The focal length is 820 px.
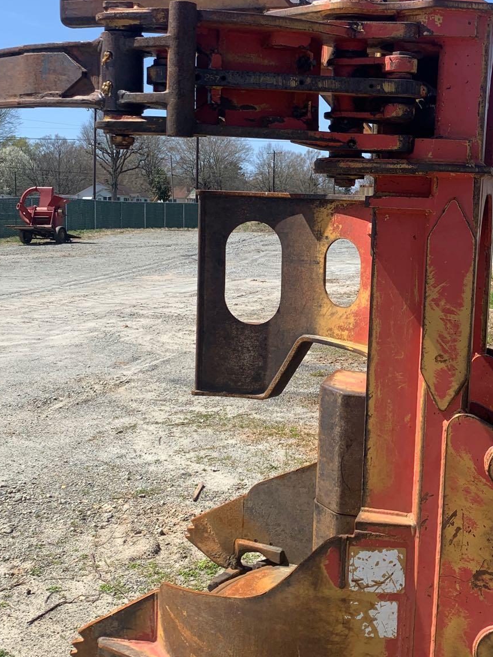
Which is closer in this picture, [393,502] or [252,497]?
[393,502]

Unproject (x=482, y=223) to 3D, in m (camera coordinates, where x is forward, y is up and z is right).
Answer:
(2.62, 0.34, 0.77)

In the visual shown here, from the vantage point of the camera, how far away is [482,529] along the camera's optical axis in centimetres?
218

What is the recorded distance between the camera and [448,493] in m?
2.19

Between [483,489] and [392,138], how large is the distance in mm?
947

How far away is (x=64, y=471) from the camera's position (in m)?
5.43

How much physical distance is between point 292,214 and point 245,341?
486 millimetres

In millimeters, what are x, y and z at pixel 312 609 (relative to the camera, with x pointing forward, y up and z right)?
(2419, -791, 191)

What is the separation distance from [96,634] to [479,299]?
1711mm

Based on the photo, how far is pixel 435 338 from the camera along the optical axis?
2199 mm

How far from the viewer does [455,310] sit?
7.12 ft

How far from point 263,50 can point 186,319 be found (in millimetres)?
9301

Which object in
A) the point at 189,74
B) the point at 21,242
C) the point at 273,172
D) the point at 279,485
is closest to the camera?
the point at 189,74

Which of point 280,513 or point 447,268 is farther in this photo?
point 280,513

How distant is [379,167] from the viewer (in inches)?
83.5

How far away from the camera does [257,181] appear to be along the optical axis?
71.1 m

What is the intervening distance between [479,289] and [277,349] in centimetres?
73

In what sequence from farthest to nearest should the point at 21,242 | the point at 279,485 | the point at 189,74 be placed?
the point at 21,242 > the point at 279,485 > the point at 189,74

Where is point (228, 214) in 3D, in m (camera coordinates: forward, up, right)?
(2.86, 0.40, -0.06)

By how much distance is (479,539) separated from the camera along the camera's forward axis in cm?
219

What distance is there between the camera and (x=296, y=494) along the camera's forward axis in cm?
352

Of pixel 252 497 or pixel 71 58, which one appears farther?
pixel 252 497

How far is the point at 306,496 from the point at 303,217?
1279mm
